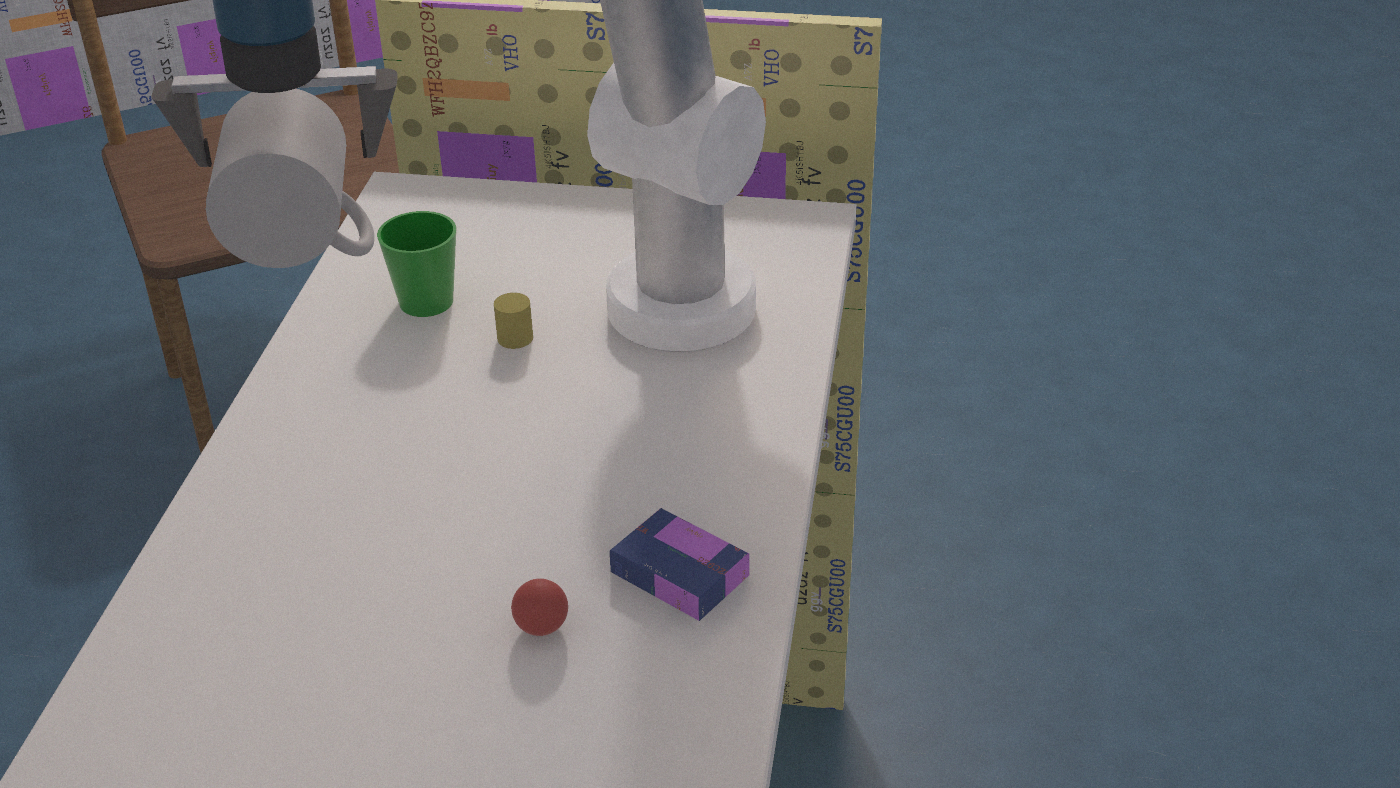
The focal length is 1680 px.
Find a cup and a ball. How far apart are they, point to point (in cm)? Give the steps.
Cup: at (420, 260), depth ≈ 149.8 cm
Ball: at (539, 607), depth ≈ 119.4 cm
Difference in the image plane ≈ 30.3 cm
Depth difference = 149.8 - 119.4 = 30.4 cm
Straight-line distance = √(difference in the image plane² + depth difference²) = √(30.3² + 30.4²) = 42.9 cm
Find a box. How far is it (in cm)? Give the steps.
Position in the image: (680, 563)
Opposite edges: (629, 534), (731, 591)
Size in pixels = √((731 - 629)² + (591 - 534)²) = 117 px
Actual size ≈ 9.0 cm
Depth = focal length × actual size / size in pixels = 1680 × 9.0 / 117 = 129.2 cm
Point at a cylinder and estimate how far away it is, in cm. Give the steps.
Position in the image: (513, 320)
Opposite edges: (510, 293), (516, 348)
Size in pixels = √((516 - 510)² + (348 - 293)²) = 55 px
Actual size ≈ 4.9 cm
Depth = focal length × actual size / size in pixels = 1680 × 4.9 / 55 = 149.7 cm
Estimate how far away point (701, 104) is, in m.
1.370
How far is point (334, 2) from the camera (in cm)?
266.9
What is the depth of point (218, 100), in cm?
375.1
